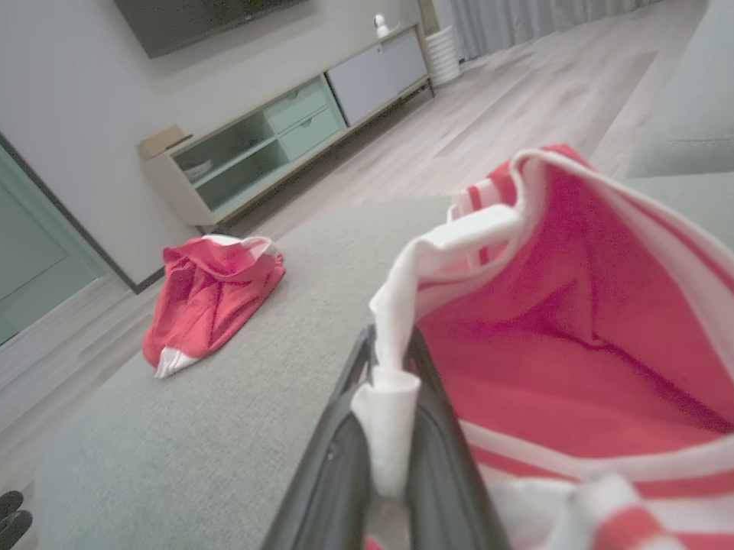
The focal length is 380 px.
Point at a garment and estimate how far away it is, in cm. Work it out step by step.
Location: (222, 270)
Endpoints: (153, 321), (275, 248)
Size in the image = sqrt((275 - 153)**2 + (321 - 248)**2) = 142 px
Real size ~ 13.6 cm
Distance from the camera = focal length * real size / size in the image = 380 * 13.6 / 142 = 36.4 cm
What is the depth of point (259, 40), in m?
2.123
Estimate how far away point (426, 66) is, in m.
2.646
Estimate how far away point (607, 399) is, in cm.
15.0
